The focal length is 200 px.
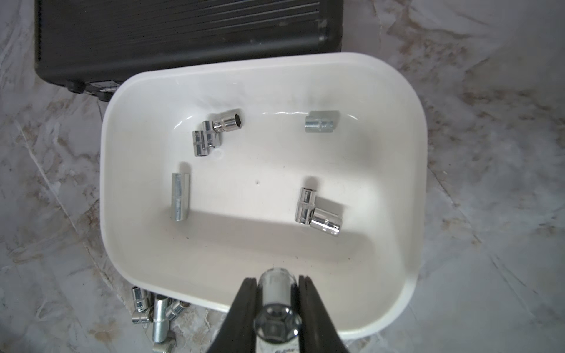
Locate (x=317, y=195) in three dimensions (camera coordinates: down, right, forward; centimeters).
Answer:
(1.8, 3.7, 18.8)

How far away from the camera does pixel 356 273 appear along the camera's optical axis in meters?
0.166

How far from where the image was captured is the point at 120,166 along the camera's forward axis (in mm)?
183

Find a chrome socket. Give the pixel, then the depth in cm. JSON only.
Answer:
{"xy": [277, 324], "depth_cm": 7.0}

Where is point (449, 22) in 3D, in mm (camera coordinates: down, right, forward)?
(-116, 139, 160)

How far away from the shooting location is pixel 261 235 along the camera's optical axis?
0.203 metres

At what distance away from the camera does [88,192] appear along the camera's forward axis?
27.5 cm

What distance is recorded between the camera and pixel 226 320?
6.8 centimetres

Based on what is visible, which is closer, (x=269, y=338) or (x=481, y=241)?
(x=269, y=338)

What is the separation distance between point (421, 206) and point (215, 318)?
233 millimetres

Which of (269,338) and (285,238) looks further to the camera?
(285,238)

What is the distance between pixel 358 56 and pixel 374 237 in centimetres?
13.4

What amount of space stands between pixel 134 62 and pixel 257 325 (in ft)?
0.682

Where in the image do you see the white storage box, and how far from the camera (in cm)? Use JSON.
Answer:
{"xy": [105, 171], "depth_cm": 17.3}

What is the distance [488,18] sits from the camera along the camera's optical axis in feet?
0.504

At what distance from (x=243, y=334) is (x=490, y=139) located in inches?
8.37

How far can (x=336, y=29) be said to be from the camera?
0.416 ft

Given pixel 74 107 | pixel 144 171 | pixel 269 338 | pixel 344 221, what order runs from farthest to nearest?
pixel 74 107
pixel 144 171
pixel 344 221
pixel 269 338

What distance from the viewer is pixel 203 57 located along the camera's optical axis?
0.502ft
